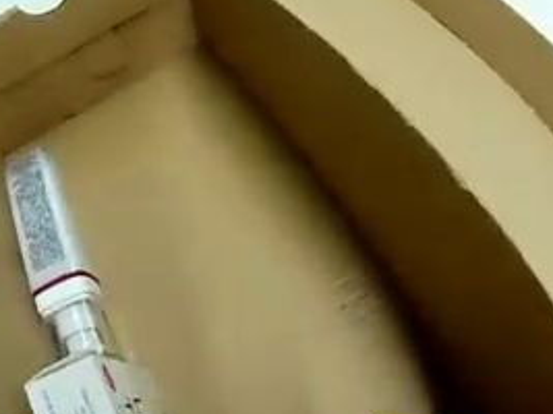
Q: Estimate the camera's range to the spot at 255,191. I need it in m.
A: 0.213
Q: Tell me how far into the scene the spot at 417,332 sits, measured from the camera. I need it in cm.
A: 17.7
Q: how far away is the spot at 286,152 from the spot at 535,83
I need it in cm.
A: 15.3
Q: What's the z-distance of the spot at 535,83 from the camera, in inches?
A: 8.4
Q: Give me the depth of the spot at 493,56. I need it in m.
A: 0.229
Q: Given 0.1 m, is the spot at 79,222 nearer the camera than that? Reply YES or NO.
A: NO
